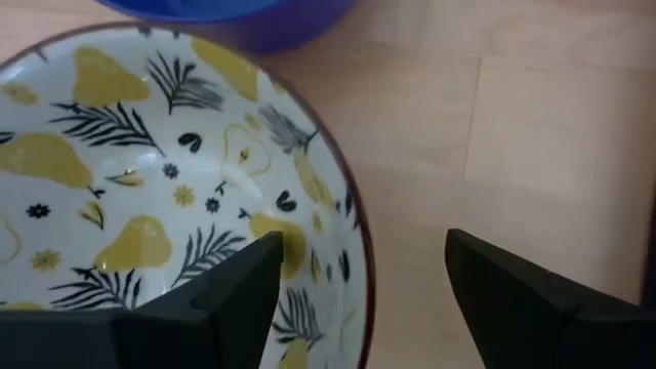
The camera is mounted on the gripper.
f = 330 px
hmm, the pear-patterned bowl located at (171, 158)... left of my hand or right?
left
Does the blue bowl located at (260, 26) lie left or right of the jaws?
left
How much does the wrist need to advance for the fingertips to be even with the blue bowl located at (260, 26)?
~0.019m
Please tell me the depth of the pear-patterned bowl located at (171, 158) as seen from the camera.
~0.121m
